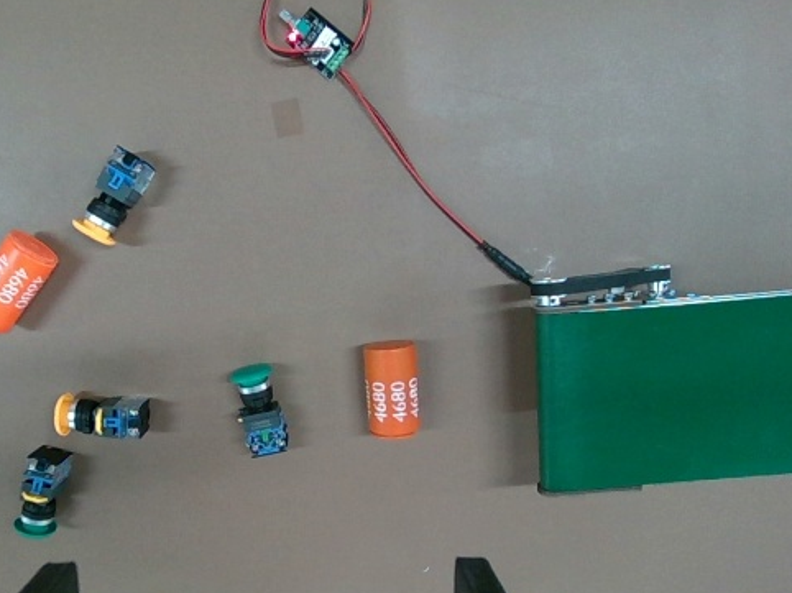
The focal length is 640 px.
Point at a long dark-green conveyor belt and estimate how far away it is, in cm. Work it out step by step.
Location: (686, 388)
Edge pixels: (678, 296), (691, 480)
Apparent size = √((691 − 678)² + (480 − 296)²) = 184 px
Actual size ≈ 15.1 cm
Depth = focal length × actual size ÷ apparent size = 640 × 15.1 ÷ 184 = 52.5 cm
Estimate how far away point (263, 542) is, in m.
0.612
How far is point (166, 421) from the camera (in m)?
0.595
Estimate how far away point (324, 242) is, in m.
0.562
